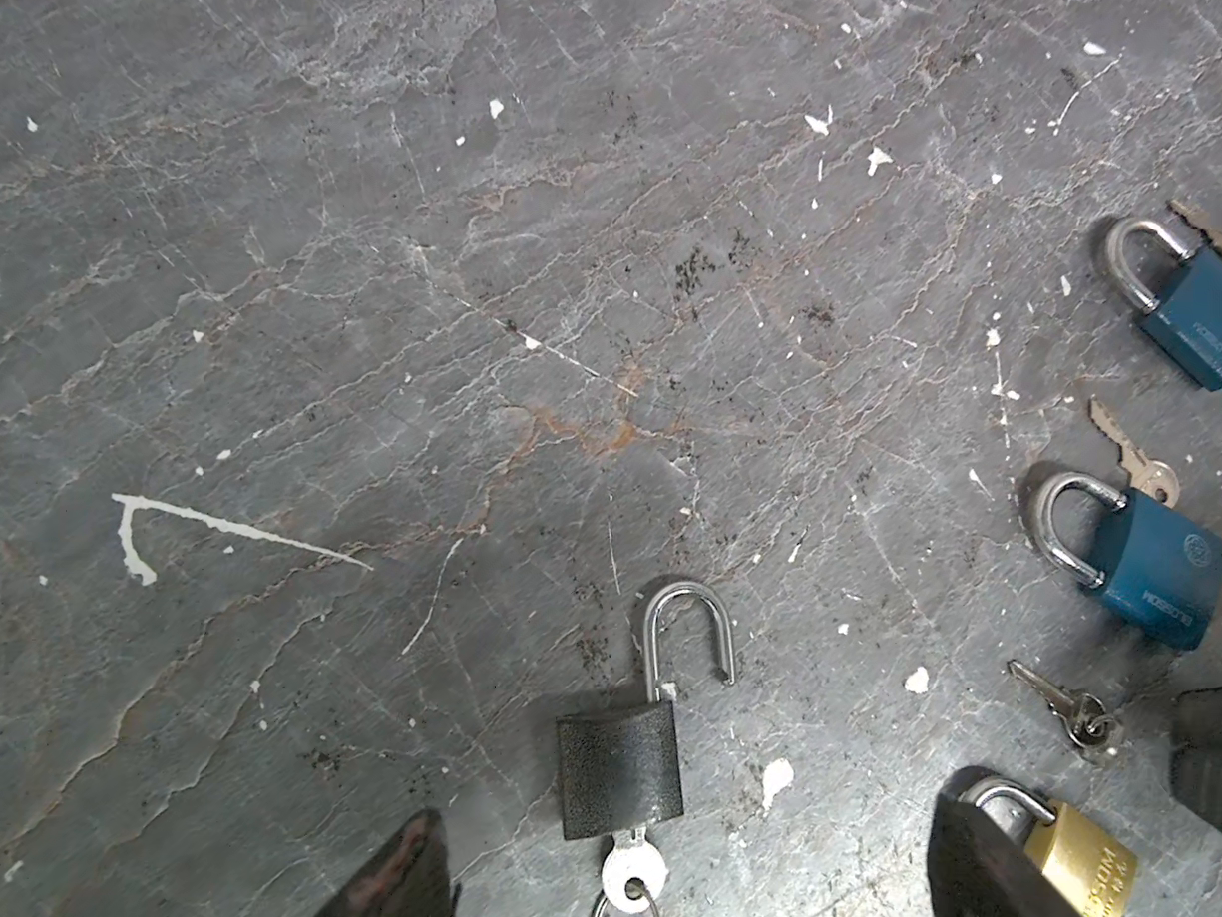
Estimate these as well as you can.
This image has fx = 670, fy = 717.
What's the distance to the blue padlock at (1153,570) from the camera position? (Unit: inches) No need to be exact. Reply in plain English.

Relative to the camera, the blue padlock at (1153,570) sits at a depth of 8 inches.

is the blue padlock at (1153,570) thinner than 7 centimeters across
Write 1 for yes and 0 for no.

1

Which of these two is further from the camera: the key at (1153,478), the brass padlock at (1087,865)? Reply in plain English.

In this photo, of the key at (1153,478) and the brass padlock at (1087,865), the more distant one is the key.

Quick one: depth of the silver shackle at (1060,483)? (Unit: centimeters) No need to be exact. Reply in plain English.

The silver shackle at (1060,483) is at a depth of 22 centimeters.

